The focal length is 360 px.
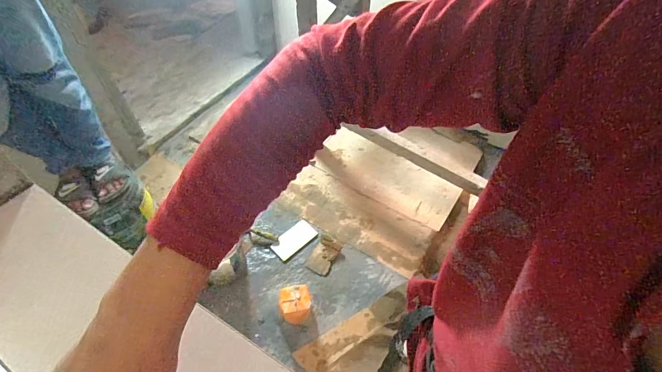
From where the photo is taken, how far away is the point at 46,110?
103.0 cm

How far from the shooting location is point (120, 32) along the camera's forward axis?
2.119 m

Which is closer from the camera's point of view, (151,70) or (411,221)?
(411,221)

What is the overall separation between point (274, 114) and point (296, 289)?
1.024 m

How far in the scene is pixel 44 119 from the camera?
104.6cm

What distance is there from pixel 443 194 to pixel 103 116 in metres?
1.550

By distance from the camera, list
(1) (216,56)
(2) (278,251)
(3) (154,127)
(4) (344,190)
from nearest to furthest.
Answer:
(2) (278,251) < (4) (344,190) < (3) (154,127) < (1) (216,56)

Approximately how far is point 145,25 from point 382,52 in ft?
8.506

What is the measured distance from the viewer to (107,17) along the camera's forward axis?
2136mm

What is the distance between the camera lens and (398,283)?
138.6 centimetres

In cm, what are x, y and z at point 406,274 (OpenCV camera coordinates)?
(30.0, 35.2, 143.0)

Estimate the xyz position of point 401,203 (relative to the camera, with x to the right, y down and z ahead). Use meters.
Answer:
(0.323, 0.082, 1.647)

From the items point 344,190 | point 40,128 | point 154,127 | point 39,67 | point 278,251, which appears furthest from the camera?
point 154,127

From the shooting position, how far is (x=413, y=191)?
5.491ft

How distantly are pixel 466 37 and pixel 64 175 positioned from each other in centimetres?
135.1

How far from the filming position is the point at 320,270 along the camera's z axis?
142.0 cm

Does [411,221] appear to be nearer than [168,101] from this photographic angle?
Yes

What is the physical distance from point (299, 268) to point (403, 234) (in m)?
0.472

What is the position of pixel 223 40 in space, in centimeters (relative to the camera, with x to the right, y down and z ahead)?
(-73.5, -99.4, 244.5)

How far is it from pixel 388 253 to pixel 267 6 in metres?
1.635

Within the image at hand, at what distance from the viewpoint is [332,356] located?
1.222m

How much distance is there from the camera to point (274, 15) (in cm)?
224.8

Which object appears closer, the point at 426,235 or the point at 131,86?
the point at 426,235
